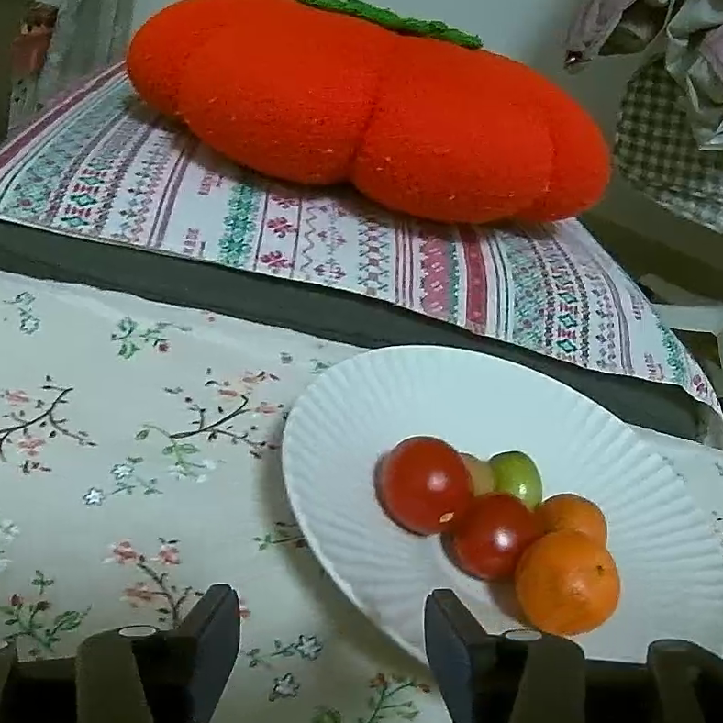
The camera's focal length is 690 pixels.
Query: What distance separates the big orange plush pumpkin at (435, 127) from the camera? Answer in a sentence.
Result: The big orange plush pumpkin at (435, 127) sits about 0.36m away.
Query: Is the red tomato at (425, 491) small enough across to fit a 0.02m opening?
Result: no
